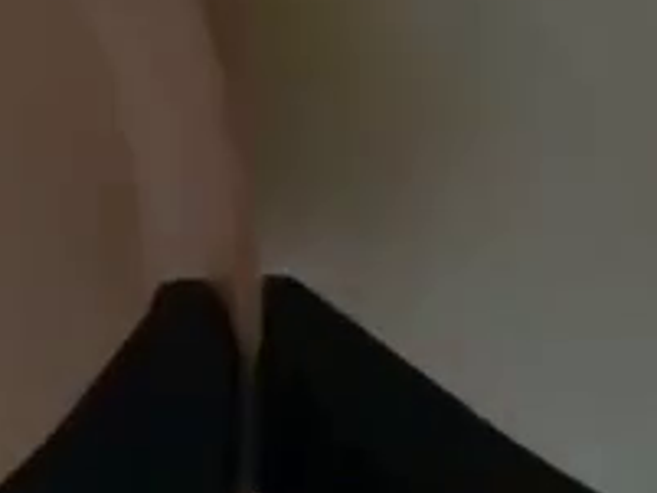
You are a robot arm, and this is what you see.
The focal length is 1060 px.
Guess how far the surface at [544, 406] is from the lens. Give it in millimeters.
About 143 millimeters
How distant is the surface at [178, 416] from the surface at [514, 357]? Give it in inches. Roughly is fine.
About 3 inches
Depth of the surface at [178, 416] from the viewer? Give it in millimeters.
About 74 millimeters
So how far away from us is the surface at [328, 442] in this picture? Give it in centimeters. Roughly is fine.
About 8 centimeters
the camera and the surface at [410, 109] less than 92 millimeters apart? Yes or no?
No
